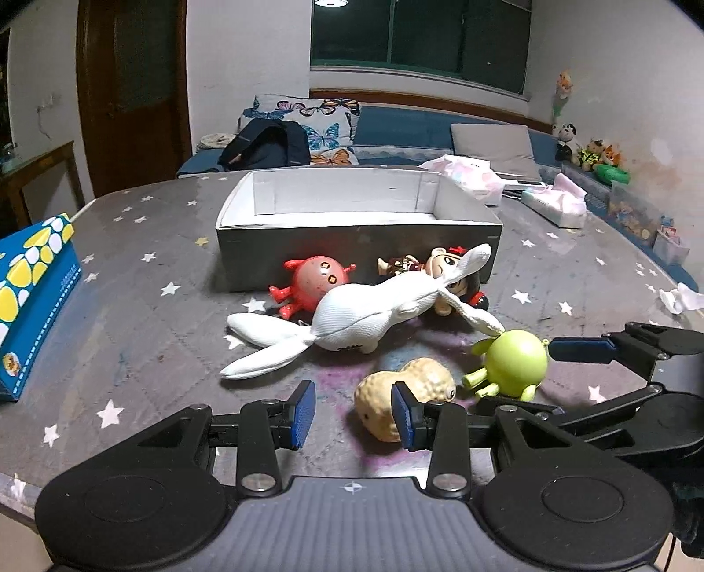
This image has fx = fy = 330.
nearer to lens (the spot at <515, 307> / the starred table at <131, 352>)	The starred table at <131, 352>.
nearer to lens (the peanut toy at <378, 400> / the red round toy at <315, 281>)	The peanut toy.
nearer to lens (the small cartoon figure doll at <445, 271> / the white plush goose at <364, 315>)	The white plush goose.
